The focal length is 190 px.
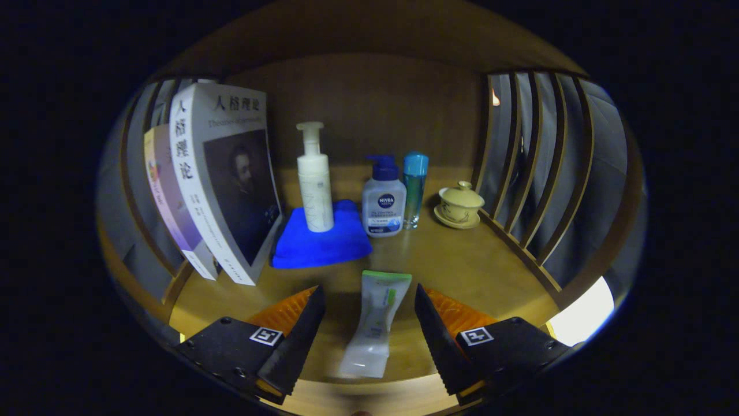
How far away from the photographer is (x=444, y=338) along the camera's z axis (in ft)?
0.233

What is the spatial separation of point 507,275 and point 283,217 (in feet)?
1.273

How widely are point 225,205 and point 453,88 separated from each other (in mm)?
415

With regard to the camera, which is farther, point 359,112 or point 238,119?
point 359,112

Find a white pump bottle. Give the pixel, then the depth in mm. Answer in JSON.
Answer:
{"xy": [314, 182], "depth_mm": 243}

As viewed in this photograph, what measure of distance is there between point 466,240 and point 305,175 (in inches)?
10.70

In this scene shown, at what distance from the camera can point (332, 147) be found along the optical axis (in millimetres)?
309

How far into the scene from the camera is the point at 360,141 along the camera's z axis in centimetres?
30.9

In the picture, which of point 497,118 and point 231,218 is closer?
point 231,218

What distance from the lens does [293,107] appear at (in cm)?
25.4

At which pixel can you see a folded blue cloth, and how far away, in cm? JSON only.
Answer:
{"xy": [320, 236], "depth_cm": 25.9}

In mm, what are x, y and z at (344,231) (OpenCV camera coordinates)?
(-41, 26, 264)

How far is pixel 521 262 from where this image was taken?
8.71 inches

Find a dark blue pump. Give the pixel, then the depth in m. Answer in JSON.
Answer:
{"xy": [383, 200], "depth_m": 0.249}

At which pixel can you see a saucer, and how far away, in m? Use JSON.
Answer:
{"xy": [462, 226], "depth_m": 0.296}

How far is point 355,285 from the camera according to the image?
8.30 inches

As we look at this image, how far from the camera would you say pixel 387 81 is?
0.245 meters

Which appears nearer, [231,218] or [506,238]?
[231,218]

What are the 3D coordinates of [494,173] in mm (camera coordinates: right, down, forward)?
(237, -96, 307)

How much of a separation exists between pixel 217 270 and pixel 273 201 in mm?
161

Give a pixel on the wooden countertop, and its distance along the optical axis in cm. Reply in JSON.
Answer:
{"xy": [462, 265], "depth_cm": 23.5}

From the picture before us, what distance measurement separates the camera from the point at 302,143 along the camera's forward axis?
0.967ft

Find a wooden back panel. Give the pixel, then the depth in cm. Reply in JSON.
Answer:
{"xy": [370, 104], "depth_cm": 27.0}
